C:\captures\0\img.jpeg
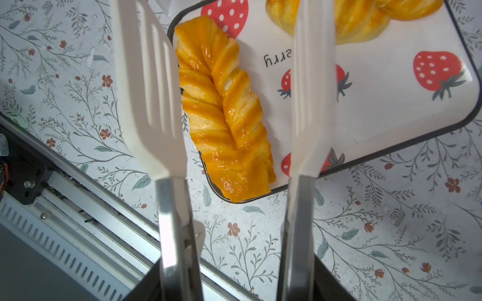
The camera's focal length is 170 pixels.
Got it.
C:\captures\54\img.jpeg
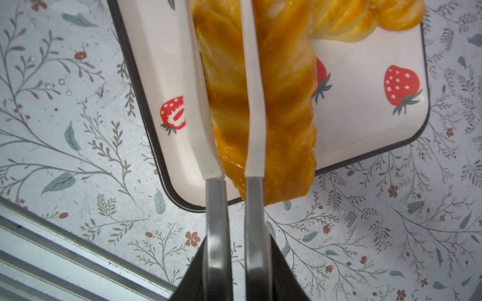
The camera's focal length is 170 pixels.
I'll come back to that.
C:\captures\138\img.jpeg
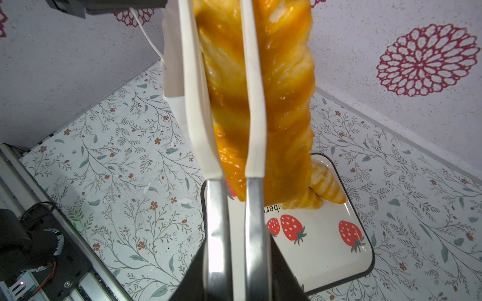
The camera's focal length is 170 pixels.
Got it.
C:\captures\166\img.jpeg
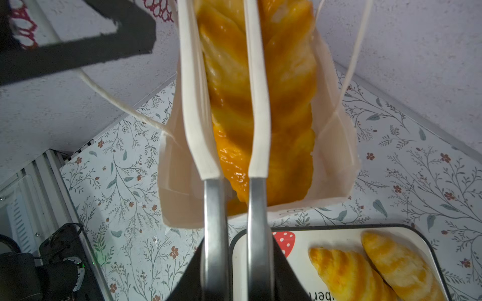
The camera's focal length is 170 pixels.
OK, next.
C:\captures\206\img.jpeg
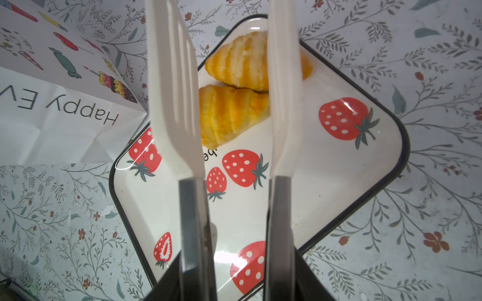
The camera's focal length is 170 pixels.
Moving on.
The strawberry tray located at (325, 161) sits 20.0 centimetres from the camera.
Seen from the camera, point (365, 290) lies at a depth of 17.6 centimetres.
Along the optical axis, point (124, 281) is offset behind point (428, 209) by 9.7 centimetres.
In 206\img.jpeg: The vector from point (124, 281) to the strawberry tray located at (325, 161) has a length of 34.6 centimetres.
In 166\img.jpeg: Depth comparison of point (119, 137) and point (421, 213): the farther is point (119, 137).
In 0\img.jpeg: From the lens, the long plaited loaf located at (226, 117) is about 21.1 centimetres away.
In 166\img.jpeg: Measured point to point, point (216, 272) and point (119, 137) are 50.0 centimetres apart.
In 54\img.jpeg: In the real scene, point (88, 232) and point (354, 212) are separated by 33.6 centimetres, point to point.
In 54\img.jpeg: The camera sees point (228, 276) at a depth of 6.3 centimetres.
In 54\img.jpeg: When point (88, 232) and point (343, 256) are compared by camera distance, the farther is point (343, 256).
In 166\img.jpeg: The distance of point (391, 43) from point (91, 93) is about 72.8 centimetres.
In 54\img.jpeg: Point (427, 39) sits 23.9 centimetres from the camera.
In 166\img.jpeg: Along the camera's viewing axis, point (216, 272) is 6.1 centimetres out.
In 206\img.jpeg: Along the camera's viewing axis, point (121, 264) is 27.2 centimetres out.
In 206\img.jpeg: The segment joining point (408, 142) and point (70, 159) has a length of 42.5 centimetres.
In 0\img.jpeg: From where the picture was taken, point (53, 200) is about 26.2 centimetres away.
